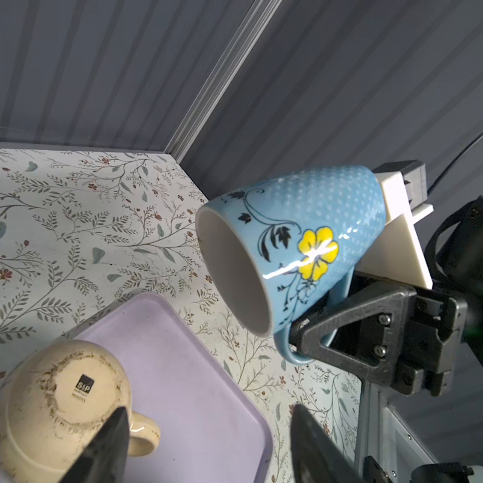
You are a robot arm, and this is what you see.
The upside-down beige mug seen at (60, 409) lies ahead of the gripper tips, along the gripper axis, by seven centimetres.
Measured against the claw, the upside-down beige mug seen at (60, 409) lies left.
